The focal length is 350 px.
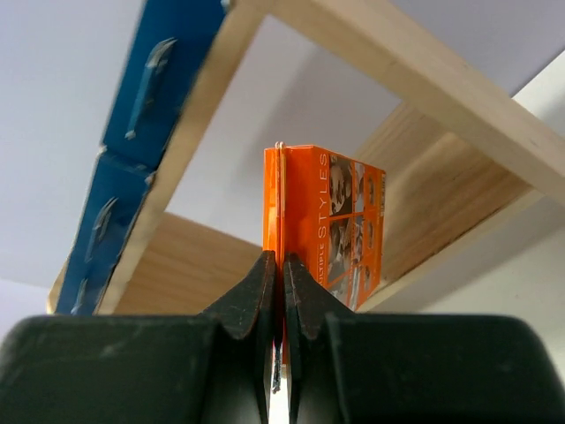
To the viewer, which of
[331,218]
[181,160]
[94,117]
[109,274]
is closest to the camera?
[331,218]

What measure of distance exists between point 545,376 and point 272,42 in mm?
492

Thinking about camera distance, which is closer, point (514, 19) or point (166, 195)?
point (166, 195)

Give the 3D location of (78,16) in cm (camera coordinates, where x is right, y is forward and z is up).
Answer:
(-24.8, 42.1, 23.8)

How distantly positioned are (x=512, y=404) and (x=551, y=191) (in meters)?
0.247

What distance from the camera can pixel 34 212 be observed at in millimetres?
651

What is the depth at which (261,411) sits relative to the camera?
8.5 centimetres

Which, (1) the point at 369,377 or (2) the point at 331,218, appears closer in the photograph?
(1) the point at 369,377

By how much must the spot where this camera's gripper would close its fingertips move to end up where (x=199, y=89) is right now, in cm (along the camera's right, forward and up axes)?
(-3.9, 3.1, 8.2)

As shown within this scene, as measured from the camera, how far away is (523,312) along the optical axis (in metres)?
0.395

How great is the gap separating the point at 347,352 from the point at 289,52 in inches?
19.40

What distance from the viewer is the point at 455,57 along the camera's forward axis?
0.317m

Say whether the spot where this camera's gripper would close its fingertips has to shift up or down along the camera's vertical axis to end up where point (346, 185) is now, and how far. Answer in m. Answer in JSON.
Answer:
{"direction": "up", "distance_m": 0.033}

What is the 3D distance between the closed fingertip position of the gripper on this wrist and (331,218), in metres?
0.036

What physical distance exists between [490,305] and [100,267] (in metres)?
0.444

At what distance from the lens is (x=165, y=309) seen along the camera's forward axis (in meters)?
0.425

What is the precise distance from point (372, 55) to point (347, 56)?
0.012 metres

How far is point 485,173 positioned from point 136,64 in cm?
24.1

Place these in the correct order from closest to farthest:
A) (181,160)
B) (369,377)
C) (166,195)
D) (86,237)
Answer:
(369,377) → (181,160) → (166,195) → (86,237)

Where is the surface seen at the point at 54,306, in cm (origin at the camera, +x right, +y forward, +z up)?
(-24.1, 36.6, -10.2)

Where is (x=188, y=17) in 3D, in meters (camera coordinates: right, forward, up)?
(-0.042, 0.156, 0.088)

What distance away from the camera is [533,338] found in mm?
33

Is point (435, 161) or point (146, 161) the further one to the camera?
point (435, 161)

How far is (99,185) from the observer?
0.222 metres

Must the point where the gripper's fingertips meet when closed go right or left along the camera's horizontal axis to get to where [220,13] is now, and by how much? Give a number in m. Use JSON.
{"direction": "left", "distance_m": 0.025}

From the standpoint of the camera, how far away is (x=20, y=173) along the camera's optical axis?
58.6 centimetres

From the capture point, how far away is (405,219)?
1.019 feet
